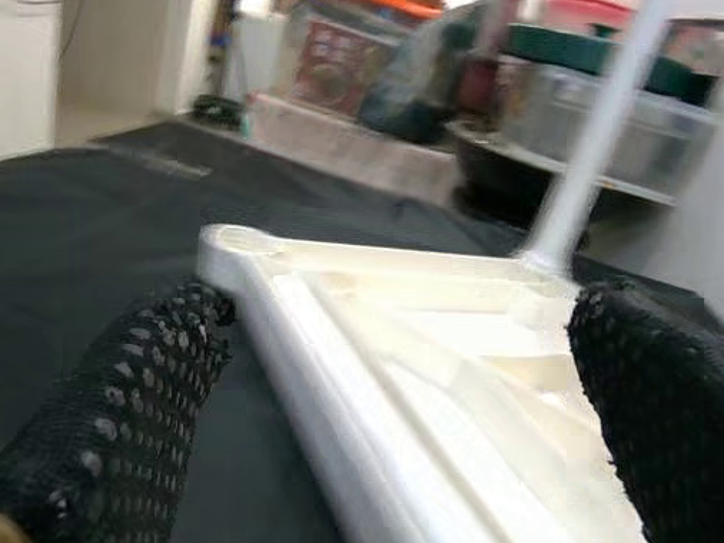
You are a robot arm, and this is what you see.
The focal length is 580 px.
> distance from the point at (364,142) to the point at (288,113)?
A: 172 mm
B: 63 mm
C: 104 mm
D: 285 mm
A: 172 mm
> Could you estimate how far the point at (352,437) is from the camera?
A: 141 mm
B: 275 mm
B: 275 mm
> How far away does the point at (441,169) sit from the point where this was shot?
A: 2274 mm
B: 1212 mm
B: 1212 mm
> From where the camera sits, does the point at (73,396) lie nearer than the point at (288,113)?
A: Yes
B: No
A: Yes
